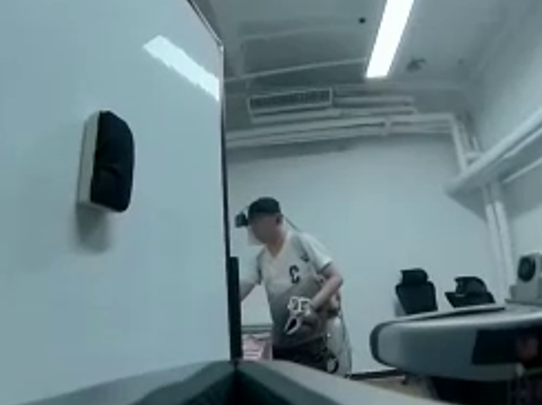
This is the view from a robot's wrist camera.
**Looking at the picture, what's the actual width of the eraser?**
Somewhere near 0.057 meters.

